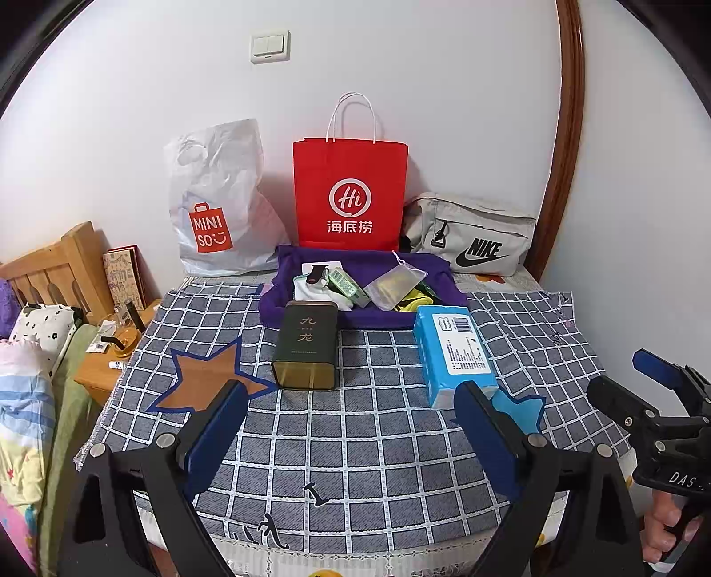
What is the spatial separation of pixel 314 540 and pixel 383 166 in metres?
0.596

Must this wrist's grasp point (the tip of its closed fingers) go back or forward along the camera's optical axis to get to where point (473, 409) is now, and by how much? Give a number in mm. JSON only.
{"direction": "back", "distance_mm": 37}

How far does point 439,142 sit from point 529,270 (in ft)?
1.696

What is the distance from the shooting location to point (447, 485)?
10.08 inches

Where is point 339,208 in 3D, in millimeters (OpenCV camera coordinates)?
(-24, -206, 538)

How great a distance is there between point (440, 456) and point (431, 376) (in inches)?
4.16

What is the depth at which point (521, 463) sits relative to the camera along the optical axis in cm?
6.0

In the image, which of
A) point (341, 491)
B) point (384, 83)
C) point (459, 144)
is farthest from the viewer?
point (459, 144)

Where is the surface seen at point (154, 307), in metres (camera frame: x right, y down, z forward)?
(-0.608, -0.004, 0.687)

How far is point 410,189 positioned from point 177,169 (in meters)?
0.536

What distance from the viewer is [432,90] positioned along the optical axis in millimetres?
468

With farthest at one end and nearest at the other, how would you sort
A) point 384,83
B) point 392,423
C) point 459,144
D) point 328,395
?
point 459,144, point 384,83, point 328,395, point 392,423

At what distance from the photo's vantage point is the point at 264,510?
222 mm

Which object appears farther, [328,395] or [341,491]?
[328,395]

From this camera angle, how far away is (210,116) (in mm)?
468

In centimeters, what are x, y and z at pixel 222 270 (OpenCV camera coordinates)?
(-27.8, -8.1, 53.9)

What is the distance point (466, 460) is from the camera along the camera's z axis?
27.9cm

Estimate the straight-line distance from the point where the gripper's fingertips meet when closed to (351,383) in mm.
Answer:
250

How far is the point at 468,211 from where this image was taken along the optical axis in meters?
0.552

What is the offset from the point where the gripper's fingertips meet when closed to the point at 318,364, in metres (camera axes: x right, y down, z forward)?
(-0.039, 0.032, 0.192)

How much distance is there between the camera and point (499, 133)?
0.527 metres

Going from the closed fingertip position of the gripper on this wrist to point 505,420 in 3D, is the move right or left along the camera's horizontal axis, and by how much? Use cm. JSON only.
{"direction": "right", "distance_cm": 5.4}

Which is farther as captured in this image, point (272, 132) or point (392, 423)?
point (272, 132)

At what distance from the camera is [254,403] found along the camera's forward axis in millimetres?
333

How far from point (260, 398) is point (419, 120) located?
65.8 cm

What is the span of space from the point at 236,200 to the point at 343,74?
15.00 inches

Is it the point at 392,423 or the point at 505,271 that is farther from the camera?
the point at 505,271
